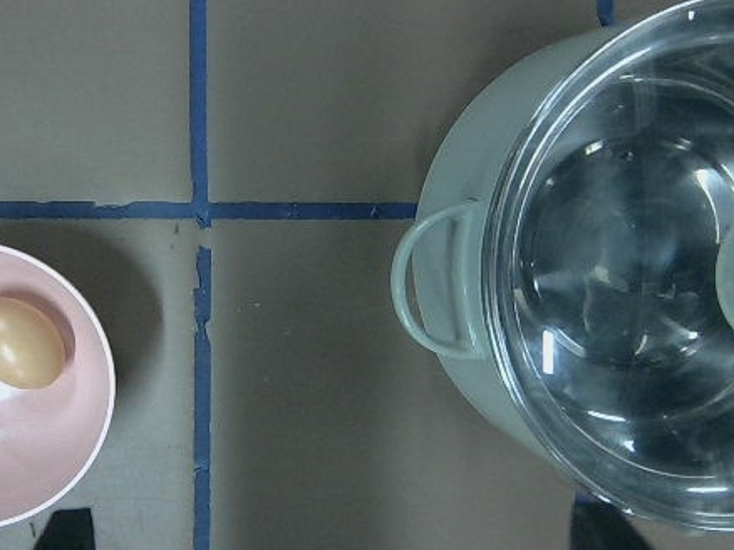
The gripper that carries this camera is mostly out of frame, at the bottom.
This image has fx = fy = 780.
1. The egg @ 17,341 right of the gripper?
No.
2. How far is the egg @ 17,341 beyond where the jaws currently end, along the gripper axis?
26.2 centimeters.
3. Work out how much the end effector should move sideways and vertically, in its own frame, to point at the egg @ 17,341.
15.0 centimeters to the left and 2.3 centimeters down.
